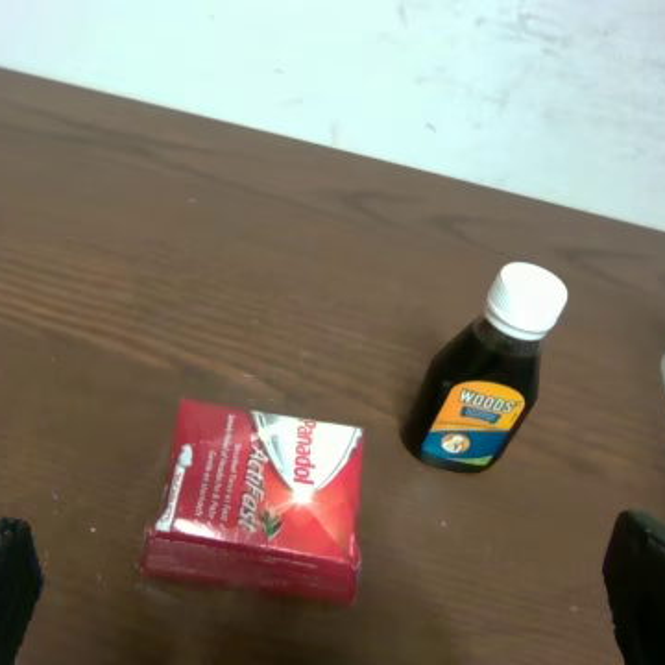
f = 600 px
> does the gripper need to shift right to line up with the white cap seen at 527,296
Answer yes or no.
Yes.
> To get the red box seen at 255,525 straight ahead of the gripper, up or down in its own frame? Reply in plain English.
For pointing at the red box seen at 255,525, the required vertical shift in the gripper's frame is down.
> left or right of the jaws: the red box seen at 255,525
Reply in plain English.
Relative to the gripper, the red box seen at 255,525 is on the left.
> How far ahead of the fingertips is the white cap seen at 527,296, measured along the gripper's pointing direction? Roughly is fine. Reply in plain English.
Along where the gripper points, the separation between its tips and the white cap seen at 527,296 is 0.16 meters.
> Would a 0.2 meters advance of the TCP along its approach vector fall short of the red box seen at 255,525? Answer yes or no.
No.
